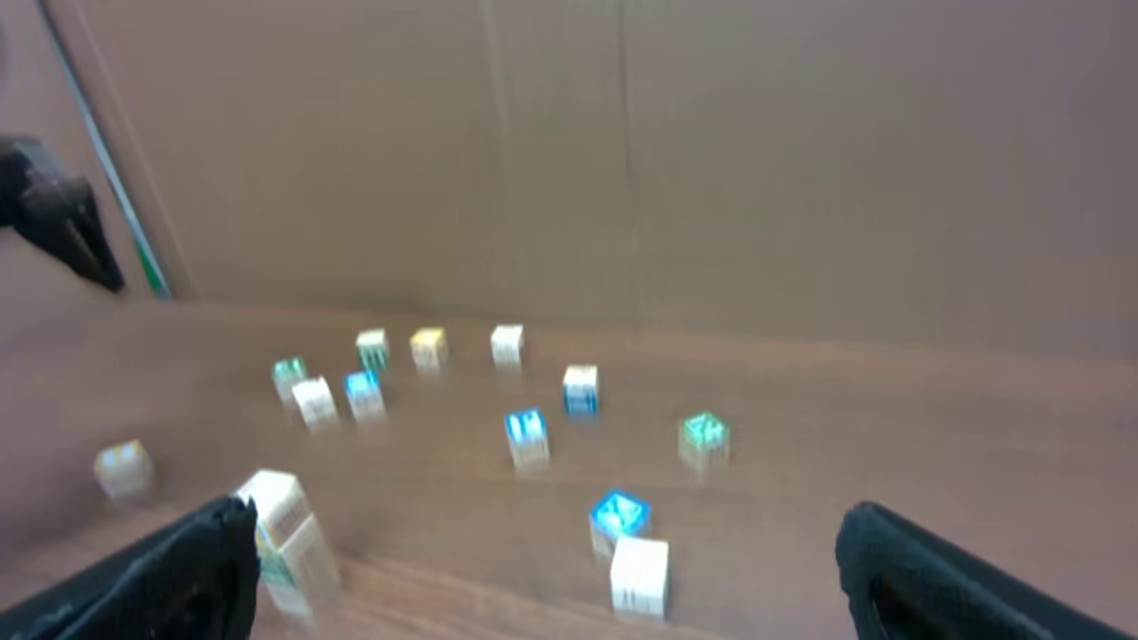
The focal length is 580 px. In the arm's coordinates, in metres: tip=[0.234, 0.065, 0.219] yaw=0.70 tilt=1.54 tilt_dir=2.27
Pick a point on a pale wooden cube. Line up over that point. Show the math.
Pale wooden cube: at (637, 571)
Going straight down, the gripper lands: below the image
Offset right in the image ≈ 0.022 m
Offset up in the image ≈ 0.162 m
Image right, in the arm's axes = (cos(yaw), sin(yaw)) = (cos(0.70), sin(0.70)) = (0.765, 0.644)
Image up, in the arm's axes = (-sin(yaw), cos(yaw)) = (-0.644, 0.765)
Move = offset right · image right + offset up · image up = 0.022 · (0.765, 0.644) + 0.162 · (-0.644, 0.765) = (-0.087, 0.138) m
New position = tip + move = (0.234, 0.065) + (-0.087, 0.138) = (0.147, 0.203) m
Distance to move = √((-0.087)² + 0.138²) = 0.163 m
Already lined up (within 0.02 m)? 0.163 ≥ 0.02, so no
